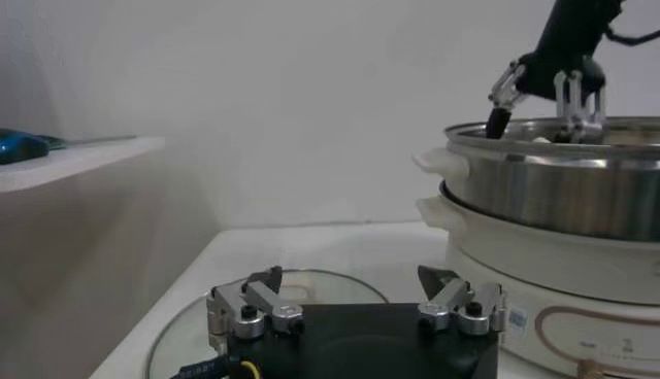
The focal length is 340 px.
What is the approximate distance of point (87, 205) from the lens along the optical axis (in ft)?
2.383

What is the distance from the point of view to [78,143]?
1.847ft

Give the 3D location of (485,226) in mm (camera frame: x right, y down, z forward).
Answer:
(147, 32, 327)

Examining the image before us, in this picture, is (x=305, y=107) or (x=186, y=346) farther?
(x=305, y=107)

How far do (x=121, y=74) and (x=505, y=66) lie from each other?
74.0 centimetres

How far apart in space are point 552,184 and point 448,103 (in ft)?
1.404

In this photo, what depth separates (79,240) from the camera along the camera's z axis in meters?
0.750

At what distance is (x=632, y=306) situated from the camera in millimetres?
268

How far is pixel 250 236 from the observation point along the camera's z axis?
27.27 inches

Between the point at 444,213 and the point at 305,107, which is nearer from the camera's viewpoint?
the point at 444,213

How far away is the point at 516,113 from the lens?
2.196 ft

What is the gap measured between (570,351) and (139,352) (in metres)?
0.437

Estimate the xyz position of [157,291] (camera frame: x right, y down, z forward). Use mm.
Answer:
(-410, 231, 784)

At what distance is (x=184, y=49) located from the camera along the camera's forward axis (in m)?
0.638

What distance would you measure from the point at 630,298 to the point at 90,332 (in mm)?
1025

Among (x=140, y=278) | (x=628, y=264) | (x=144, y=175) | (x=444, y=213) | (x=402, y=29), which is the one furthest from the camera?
(x=140, y=278)

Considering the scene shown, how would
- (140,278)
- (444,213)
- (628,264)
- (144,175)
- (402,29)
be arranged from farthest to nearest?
(140,278), (144,175), (402,29), (444,213), (628,264)

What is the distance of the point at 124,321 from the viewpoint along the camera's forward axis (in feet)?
2.647

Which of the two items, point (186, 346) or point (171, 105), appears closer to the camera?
point (186, 346)

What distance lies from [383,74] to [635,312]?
0.519 m

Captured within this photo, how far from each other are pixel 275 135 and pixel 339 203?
0.632 feet

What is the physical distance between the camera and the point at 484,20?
618 millimetres

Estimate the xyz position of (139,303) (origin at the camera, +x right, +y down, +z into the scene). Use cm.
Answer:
(-45.7, 26.1, 79.2)
